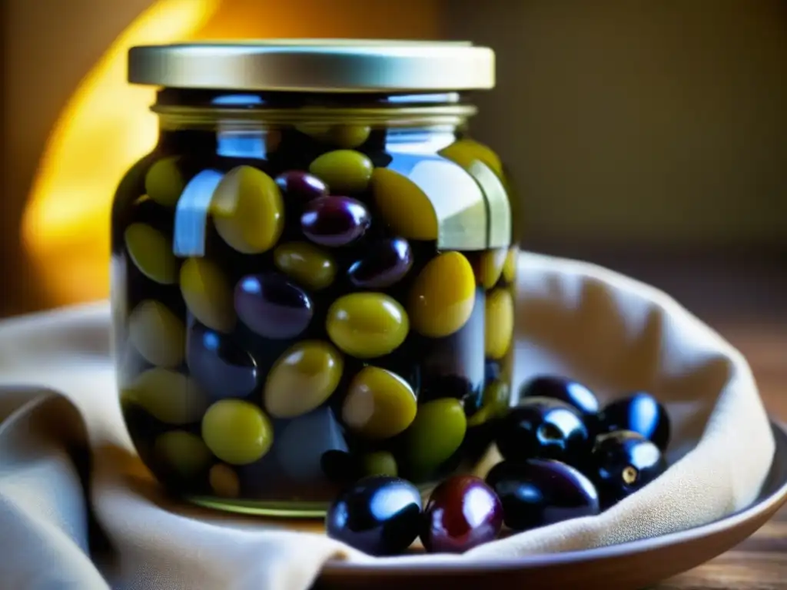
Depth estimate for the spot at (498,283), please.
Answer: Approximately 40.8 centimetres
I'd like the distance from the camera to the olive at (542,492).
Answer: Approximately 37.9 centimetres
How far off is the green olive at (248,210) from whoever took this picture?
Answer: Approximately 37.4 centimetres
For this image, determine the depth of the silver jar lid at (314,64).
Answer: Approximately 37.3 centimetres
